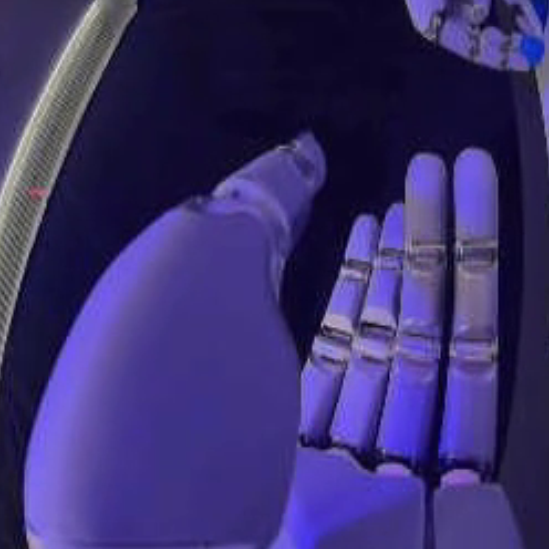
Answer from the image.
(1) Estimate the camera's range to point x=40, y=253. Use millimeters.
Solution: 1042
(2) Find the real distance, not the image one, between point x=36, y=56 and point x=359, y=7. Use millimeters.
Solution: 1515
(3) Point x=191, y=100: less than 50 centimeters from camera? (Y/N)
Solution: N
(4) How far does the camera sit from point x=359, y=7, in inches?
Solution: 34.8
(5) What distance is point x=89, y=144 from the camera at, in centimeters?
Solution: 113.5
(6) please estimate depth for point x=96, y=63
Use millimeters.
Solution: 1280
